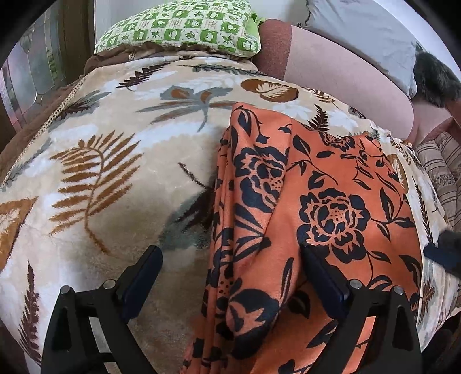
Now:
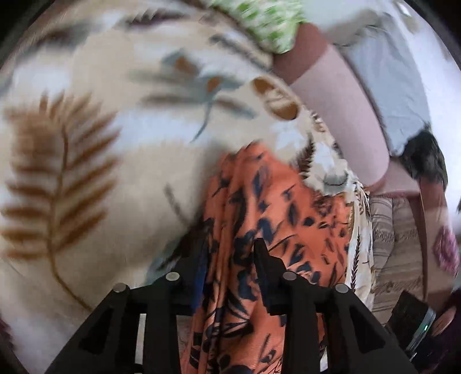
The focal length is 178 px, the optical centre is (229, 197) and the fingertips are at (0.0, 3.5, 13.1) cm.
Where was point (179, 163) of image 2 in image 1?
[188, 147]
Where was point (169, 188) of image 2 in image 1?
[182, 164]
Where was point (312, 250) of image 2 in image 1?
[339, 177]
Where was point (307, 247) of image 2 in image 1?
[329, 175]
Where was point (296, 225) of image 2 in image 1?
[308, 154]
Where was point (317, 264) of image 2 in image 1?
[351, 189]
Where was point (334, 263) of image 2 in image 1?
[380, 188]
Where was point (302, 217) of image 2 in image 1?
[315, 150]
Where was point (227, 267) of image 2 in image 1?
[229, 188]
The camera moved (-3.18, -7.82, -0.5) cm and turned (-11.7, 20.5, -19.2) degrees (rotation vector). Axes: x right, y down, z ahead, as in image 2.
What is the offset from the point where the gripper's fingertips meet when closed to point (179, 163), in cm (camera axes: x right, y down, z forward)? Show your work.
In image 1: (188, 147)
Lens distortion: small
With the camera's turn undone = (188, 147) rotated by (11.7, -20.5, 19.2) degrees = (137, 67)
Disparity in y = 67 - 163 = -96 px
Pixels from centre = 67 - 197 = -130 px
Depth = (focal length * move down - pixels from centre * move ahead) / disparity = (178 * (-7.82) - (-130) * (-0.5)) / (-96) = (-1391.96 - 65) / (-96) = -1456.96 / (-96) = 15.2 cm
Right of the camera ~ -4.4 cm
Down from the camera ~ -3.0 cm
Offset = (right, down, depth) - fingertips = (-4.4, -3.0, 15.2) - (0.0, 3.5, 13.1) = (-4.4, -6.5, 2.1) cm
Would closing now pinch that exact spot? no
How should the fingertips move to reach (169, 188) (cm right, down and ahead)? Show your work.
In image 1: (182, 164)
Lens distortion: small
With the camera's turn undone = (182, 164) rotated by (11.7, -20.5, 19.2) degrees = (122, 85)
Disparity in y = 85 - 188 = -103 px
Pixels from centre = 85 - 197 = -112 px
Depth = (focal length * move down - pixels from centre * move ahead) / disparity = (178 * (-7.82) - (-112) * (-0.5)) / (-103) = (-1391.96 - 56) / (-103) = -1447.96 / (-103) = 14.1 cm
Right of the camera ~ -5.0 cm
Down from the camera ~ -0.7 cm
Offset = (right, down, depth) - fingertips = (-5.0, -0.7, 14.1) - (0.0, 3.5, 13.1) = (-5.0, -4.2, 1.0) cm
Would closing now pinch that exact spot? no
